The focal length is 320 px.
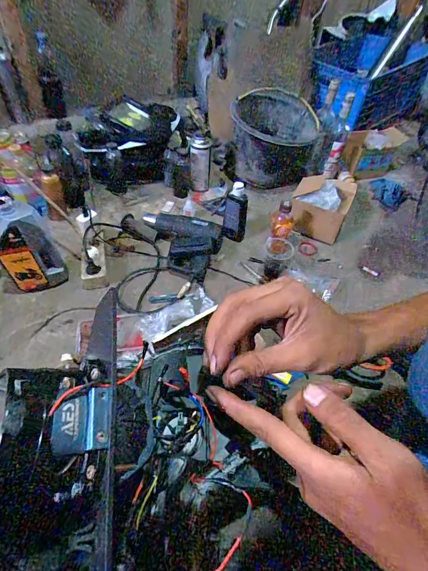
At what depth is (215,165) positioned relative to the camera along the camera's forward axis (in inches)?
43.96

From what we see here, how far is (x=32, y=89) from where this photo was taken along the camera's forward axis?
3.458 feet

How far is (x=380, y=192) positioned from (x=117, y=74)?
3.263 feet

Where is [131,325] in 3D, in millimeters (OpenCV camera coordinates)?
(-179, 86, 692)

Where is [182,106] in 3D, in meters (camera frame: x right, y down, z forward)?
(-0.127, -0.715, 1.273)

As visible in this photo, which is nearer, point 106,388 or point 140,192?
point 106,388

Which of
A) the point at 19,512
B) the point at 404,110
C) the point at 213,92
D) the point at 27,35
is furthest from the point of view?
the point at 404,110

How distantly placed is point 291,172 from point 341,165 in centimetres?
16.0

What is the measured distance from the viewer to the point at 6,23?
34.42 inches

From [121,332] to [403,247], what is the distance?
0.801m

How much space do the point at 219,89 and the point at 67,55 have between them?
1.605ft

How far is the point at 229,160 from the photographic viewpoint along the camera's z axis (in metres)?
1.077

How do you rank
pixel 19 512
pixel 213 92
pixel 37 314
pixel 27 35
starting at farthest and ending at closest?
pixel 213 92, pixel 27 35, pixel 37 314, pixel 19 512

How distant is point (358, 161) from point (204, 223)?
602 millimetres

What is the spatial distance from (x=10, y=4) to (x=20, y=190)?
1.554 feet

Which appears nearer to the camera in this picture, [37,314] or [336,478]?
[336,478]

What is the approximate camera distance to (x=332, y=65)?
1256mm

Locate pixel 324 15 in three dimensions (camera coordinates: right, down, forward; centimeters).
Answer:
(36.0, -87.8, 103.7)

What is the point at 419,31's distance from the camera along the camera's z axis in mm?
1319

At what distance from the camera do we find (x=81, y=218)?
784mm

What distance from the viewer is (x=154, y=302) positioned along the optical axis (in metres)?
0.746

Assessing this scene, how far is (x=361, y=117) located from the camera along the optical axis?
1240mm

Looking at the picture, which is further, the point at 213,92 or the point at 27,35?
the point at 213,92
